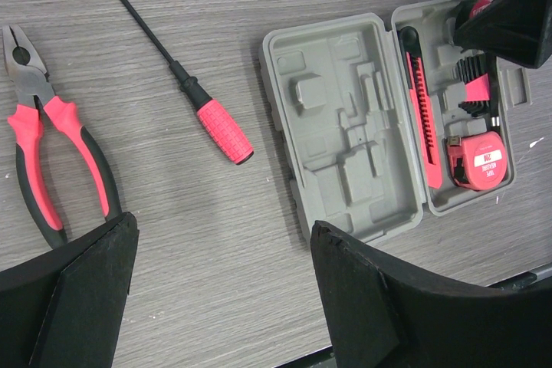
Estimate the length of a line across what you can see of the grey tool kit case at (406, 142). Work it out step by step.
True size ≈ 18.5 cm
Edge pixels: (384, 23), (421, 219)
Size in pixels = √((421 − 384)² + (219 − 23)²) = 199 px
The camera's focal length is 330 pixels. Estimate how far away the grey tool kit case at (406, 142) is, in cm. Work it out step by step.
Depth = focal length × true size ÷ size in pixels = 330 × 18.5 ÷ 199 = 30.7 cm
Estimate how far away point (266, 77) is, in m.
0.277
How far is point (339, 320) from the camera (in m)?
0.109
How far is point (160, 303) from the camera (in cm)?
27.5
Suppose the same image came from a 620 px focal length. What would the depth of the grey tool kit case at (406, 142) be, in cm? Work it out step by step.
Depth = focal length × true size ÷ size in pixels = 620 × 18.5 ÷ 199 = 57.6 cm
